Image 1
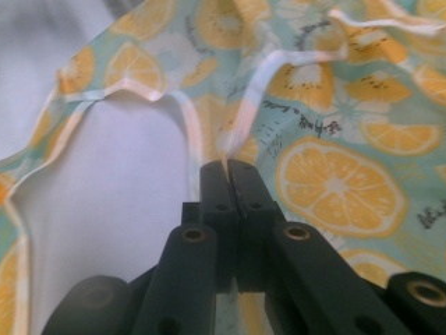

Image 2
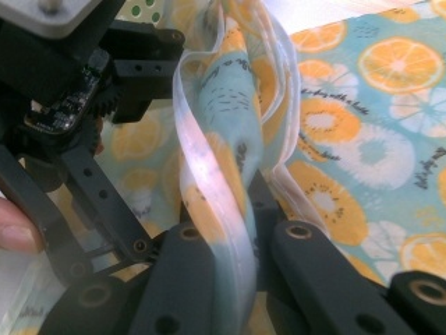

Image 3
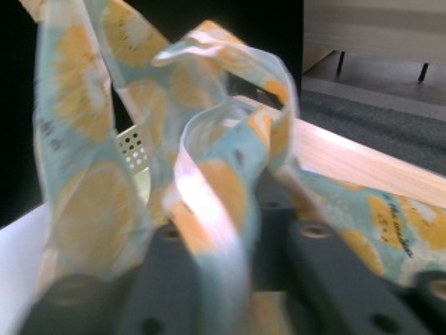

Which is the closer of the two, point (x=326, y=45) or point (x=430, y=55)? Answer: point (x=430, y=55)
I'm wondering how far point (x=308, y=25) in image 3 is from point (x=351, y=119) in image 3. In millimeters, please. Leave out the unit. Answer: 535
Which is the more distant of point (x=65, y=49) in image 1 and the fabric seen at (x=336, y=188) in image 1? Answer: point (x=65, y=49) in image 1
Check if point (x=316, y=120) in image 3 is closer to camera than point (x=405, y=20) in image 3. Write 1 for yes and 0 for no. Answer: 0
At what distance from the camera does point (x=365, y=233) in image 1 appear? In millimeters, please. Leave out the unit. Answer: 109
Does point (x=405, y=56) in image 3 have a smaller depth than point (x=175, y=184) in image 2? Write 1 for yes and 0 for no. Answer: 0
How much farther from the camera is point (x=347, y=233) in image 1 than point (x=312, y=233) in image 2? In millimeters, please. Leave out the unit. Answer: 34
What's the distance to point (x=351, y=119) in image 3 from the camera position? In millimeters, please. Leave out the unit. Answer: 1502
